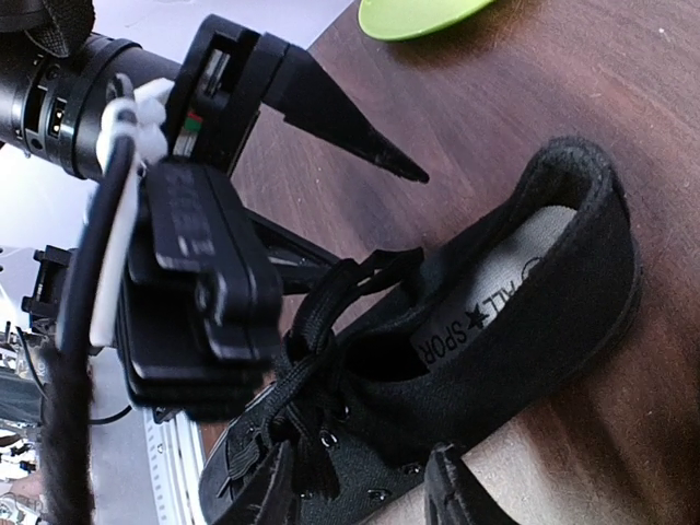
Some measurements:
- Would the left arm have the shorter reach to the shoe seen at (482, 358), if arms stood at the photo's left and right edges?
- no
- After exchanging the two side halves of this picture, would the left half contain the shoe?
- yes
